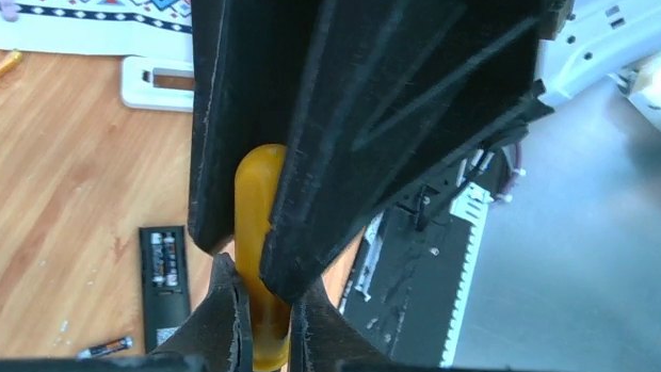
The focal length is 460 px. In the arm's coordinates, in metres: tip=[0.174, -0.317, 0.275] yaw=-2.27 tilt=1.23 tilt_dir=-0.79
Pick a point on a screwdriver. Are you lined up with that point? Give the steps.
Screwdriver: at (263, 161)
Where the gripper would land if lowered straight down: (272, 267)
Gap right in the image ≈ -0.016 m
Gap up in the image ≈ 0.013 m
Image right, in the arm's axes = (cos(yaw), sin(yaw)) = (cos(-2.27), sin(-2.27)) = (-0.644, -0.765)
Image up, in the arm's axes = (-sin(yaw), cos(yaw)) = (0.765, -0.644)
Move = gap right · image right + gap up · image up = -0.016 · (-0.644, -0.765) + 0.013 · (0.765, -0.644) = (0.020, 0.004) m
Goal = tip + move = (0.174, -0.317) + (0.020, 0.004) = (0.194, -0.313) m
Length of the move = √(0.020² + 0.004²) = 0.02040 m
Lined up (within 0.02 m)? 0.02040 ≥ 0.02, so no
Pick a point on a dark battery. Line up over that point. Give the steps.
Dark battery: at (163, 252)
Where the gripper would land if lowered straight down: (272, 267)
Gap right in the image ≈ -0.029 m
Gap up in the image ≈ 0.063 m
Image right, in the arm's axes = (cos(yaw), sin(yaw)) = (cos(-2.27), sin(-2.27)) = (-0.644, -0.765)
Image up, in the arm's axes = (-sin(yaw), cos(yaw)) = (0.765, -0.644)
Move = gap right · image right + gap up · image up = -0.029 · (-0.644, -0.765) + 0.063 · (0.765, -0.644) = (0.067, -0.018) m
Goal = tip + move = (0.174, -0.317) + (0.067, -0.018) = (0.241, -0.335) m
Length of the move = √(0.067² + (-0.018)²) = 0.069 m
Lined up to begin with (within 0.02 m)? 0.069 ≥ 0.02, so no
